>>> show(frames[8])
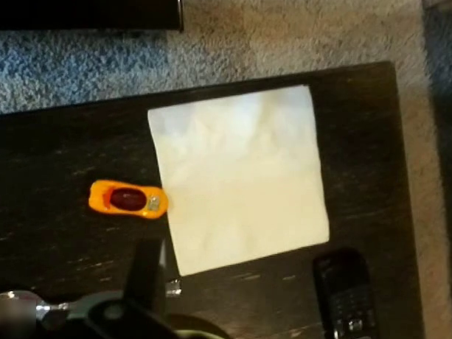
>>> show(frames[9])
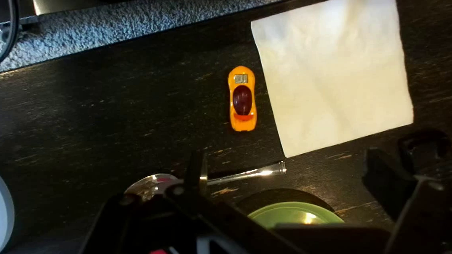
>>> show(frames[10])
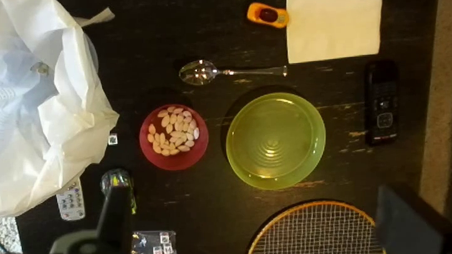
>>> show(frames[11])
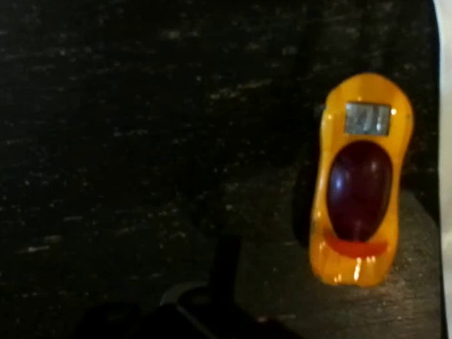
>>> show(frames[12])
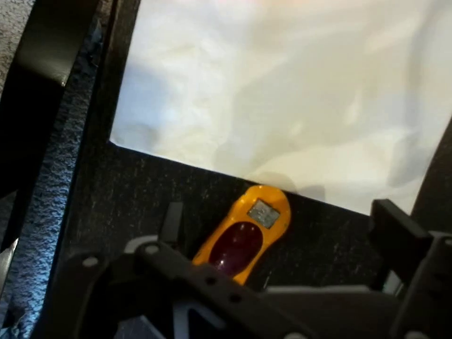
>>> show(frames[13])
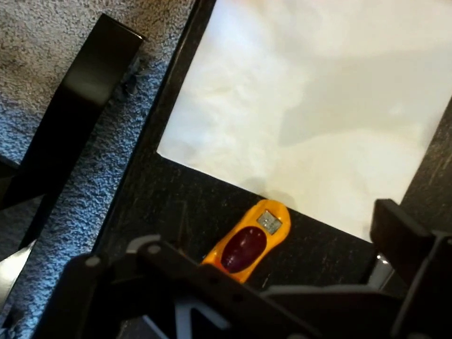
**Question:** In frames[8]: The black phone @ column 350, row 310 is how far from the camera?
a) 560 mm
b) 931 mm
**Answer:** a) 560 mm

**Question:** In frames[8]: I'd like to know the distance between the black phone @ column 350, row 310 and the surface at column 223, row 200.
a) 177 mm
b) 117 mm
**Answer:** a) 177 mm

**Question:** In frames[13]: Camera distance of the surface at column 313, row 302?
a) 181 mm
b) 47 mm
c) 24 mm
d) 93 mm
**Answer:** d) 93 mm

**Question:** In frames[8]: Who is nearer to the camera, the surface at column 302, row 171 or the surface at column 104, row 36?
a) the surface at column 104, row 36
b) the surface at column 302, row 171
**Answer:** b) the surface at column 302, row 171

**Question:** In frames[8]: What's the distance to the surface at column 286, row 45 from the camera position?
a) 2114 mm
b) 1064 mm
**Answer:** b) 1064 mm

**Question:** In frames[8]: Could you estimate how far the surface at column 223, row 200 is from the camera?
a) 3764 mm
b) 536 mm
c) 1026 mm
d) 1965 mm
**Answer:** b) 536 mm

